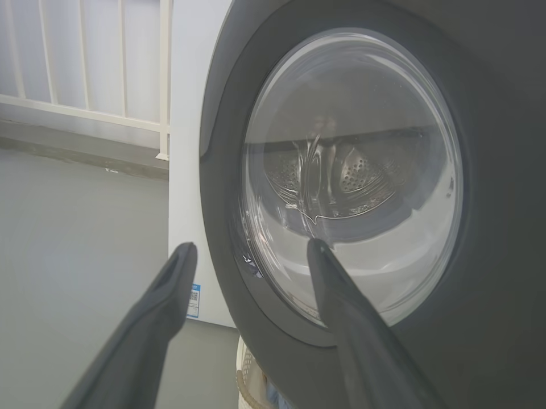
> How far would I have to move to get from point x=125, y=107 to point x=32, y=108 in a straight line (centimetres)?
about 45.8 centimeters
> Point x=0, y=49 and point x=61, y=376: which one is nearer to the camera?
point x=61, y=376
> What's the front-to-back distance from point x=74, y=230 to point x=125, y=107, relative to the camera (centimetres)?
about 30.9 centimeters
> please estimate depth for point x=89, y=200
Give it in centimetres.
about 101.7 centimeters
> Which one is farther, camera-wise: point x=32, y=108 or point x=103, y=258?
point x=32, y=108
